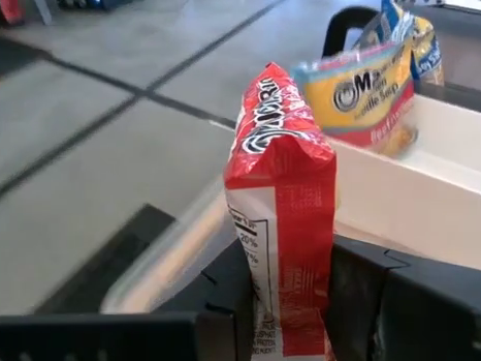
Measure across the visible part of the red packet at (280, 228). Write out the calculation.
Actual size ≈ 8.9 cm
Edges: (280, 67), (280, 351)
Size in the image = 351 − 67 = 284 px
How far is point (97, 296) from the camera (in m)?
0.513
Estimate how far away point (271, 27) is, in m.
2.522
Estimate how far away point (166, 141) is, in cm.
158.5
